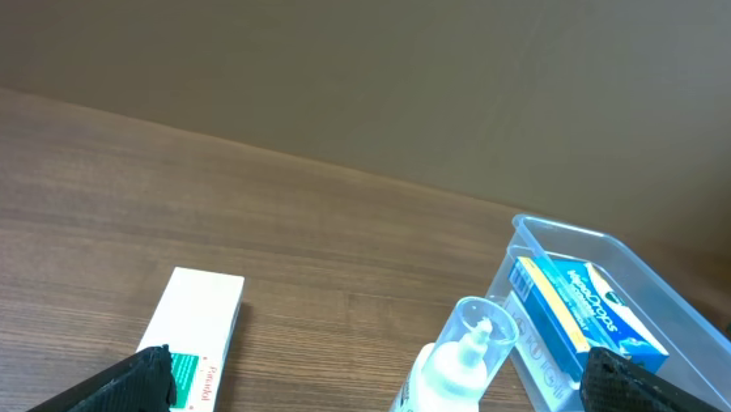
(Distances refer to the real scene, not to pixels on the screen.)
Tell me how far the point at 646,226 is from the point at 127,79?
2.787 feet

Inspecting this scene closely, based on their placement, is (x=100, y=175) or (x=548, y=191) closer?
(x=100, y=175)

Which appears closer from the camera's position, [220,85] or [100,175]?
[100,175]

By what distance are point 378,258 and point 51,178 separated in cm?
32.1

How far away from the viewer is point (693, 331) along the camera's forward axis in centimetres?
33.2

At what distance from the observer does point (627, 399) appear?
0.075m

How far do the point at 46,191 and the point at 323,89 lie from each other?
1.066 feet

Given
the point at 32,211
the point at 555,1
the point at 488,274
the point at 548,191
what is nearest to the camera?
the point at 32,211

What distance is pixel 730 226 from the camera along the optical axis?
75.8 cm

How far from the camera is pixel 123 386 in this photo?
0.078m

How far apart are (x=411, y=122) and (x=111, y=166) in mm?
370

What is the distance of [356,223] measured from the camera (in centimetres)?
49.8

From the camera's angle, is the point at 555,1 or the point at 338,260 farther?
the point at 555,1

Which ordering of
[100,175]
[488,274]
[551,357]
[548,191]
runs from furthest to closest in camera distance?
[548,191] > [488,274] > [100,175] > [551,357]

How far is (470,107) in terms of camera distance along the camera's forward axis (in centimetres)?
59.8

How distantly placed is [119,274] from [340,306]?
0.175 m

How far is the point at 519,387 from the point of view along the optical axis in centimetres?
34.5

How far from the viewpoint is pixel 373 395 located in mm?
298

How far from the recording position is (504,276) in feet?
1.329

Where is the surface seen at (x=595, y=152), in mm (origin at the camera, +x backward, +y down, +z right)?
(-652, -84, 361)

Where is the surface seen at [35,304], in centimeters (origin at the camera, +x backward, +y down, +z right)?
(-28.5, 6.5, -21.9)

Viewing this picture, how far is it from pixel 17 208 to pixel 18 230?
32mm

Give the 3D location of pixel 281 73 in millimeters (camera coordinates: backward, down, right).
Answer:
(-552, -169, -107)
